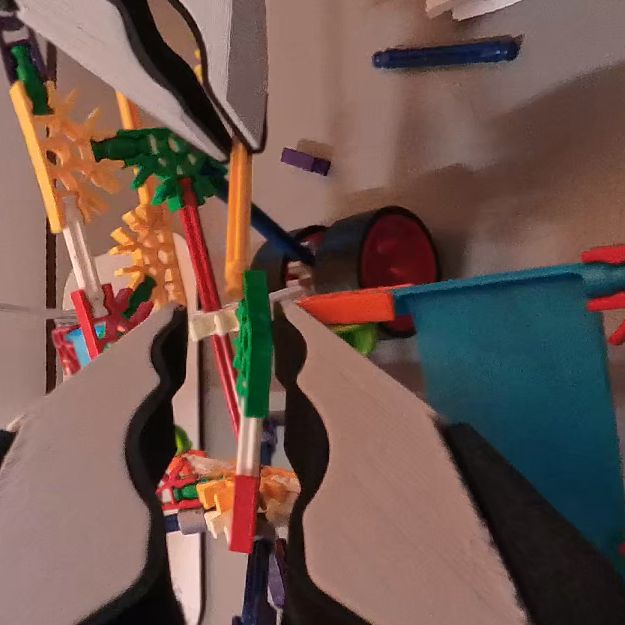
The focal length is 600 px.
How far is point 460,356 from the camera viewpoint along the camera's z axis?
132 millimetres

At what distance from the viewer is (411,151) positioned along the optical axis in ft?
0.762

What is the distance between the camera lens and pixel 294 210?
0.273 metres

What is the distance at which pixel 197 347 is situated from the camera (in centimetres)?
31.1

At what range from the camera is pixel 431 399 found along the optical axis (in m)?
0.137

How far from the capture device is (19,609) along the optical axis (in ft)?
0.199

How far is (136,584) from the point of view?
6.5 centimetres
